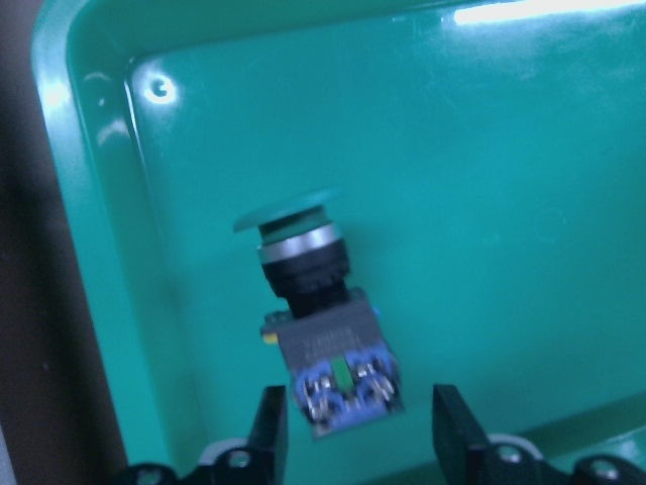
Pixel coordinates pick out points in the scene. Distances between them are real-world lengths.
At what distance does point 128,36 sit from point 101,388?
0.469ft

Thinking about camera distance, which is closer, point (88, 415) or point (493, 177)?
point (88, 415)

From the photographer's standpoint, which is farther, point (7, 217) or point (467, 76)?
point (467, 76)

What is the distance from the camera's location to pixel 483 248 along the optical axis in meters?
0.217

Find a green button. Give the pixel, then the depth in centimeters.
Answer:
[318,314], 16.5 centimeters

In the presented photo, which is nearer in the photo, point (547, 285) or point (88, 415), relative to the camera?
point (88, 415)

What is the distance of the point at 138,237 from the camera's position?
0.181 metres

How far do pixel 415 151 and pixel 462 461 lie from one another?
5.37 inches

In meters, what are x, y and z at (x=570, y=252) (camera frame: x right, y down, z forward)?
(0.116, 0.006, 0.224)

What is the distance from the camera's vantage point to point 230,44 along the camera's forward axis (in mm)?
197

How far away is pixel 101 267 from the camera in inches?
6.56

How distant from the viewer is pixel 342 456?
210 millimetres

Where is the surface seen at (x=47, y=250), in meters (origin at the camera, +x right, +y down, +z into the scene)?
(-0.115, 0.004, 0.190)

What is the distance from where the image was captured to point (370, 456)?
0.212 m

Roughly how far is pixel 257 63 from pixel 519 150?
0.125 meters

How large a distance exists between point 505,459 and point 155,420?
0.402 ft

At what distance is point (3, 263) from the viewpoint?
0.182m

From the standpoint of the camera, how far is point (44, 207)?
0.189m
